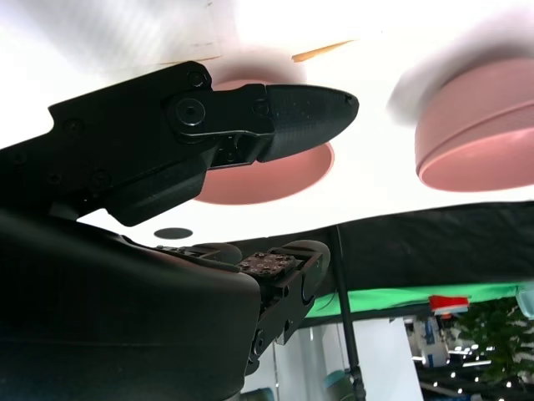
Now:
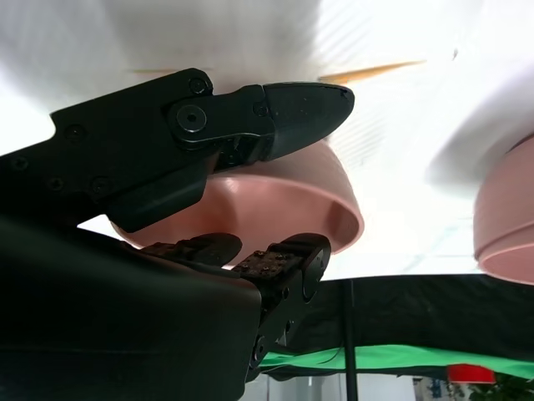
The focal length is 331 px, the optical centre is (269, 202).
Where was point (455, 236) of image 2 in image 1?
[414, 174]
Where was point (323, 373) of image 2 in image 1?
[322, 322]
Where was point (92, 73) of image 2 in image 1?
[131, 70]
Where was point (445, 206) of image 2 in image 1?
[400, 147]
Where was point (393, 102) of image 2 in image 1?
[345, 68]
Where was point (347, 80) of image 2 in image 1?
[310, 56]
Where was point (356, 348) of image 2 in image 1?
[349, 293]
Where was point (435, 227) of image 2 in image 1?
[397, 167]
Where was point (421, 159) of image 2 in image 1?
[373, 109]
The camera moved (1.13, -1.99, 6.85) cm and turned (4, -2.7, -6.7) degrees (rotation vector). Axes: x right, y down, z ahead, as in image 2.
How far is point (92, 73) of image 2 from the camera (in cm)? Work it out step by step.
Match in image 1: (131, 70)
Lens distortion: small
Corrected for the turn = (131, 70) rotated by (-4, 2.7, 6.7) degrees = (166, 85)
Disparity in x = 166 − 92 = 74 px
Pixels from centre = 166 − 269 = -103 px
Depth = (focal length × move right − pixels from centre × move ahead) ÷ disparity = (331 × 1.13 − (-103) × 6.85) ÷ 74 = (374.03 − (-705.55)) ÷ 74 = 1079.58 ÷ 74 = 14.6 cm
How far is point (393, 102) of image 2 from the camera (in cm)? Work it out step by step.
Match in image 1: (345, 68)
Lens distortion: small
Corrected for the turn = (345, 68) rotated by (-4, 2.7, 6.7) degrees = (373, 103)
Disparity in x = 373 − 393 = -20 px
Pixels from centre = 373 − 269 = 104 px
Depth = (focal length × move right − pixels from centre × move ahead) ÷ disparity = (331 × 1.13 − 104 × 6.85) ÷ (-20) = (374.03 − 712.4) ÷ (-20) = -338.37 ÷ (-20) = 16.9 cm
